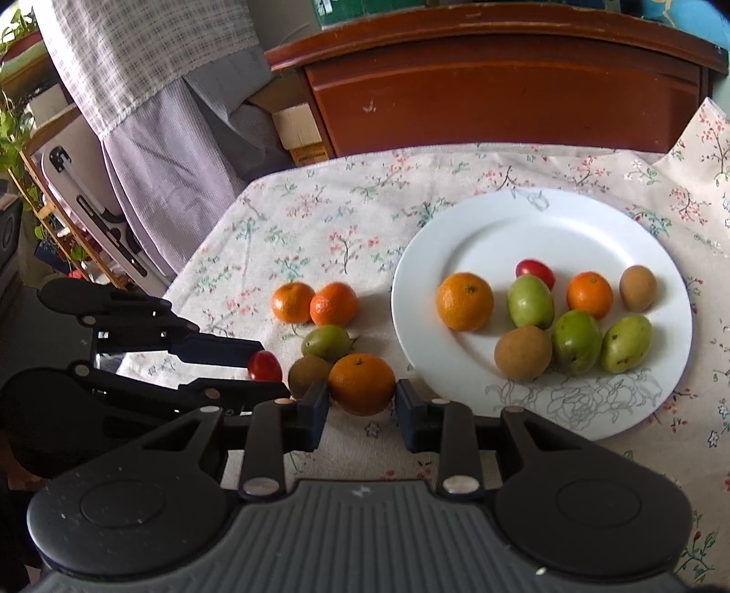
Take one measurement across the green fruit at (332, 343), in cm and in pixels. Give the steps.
True size ≈ 3.0 cm
Opposite edges: (305, 337), (353, 348)
Size in the image = √((353 − 305)² + (348 − 337)²) = 49 px
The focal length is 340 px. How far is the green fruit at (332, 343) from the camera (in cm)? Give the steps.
Distance = focal length × true size ÷ size in the image = 340 × 3.0 ÷ 49 = 20.8 cm
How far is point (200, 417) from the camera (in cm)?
8.2
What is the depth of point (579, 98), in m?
0.229
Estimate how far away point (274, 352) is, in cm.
23.4
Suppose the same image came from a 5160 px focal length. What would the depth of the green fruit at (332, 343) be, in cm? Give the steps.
Distance = focal length × true size ÷ size in the image = 5160 × 3.0 ÷ 49 = 315.9 cm
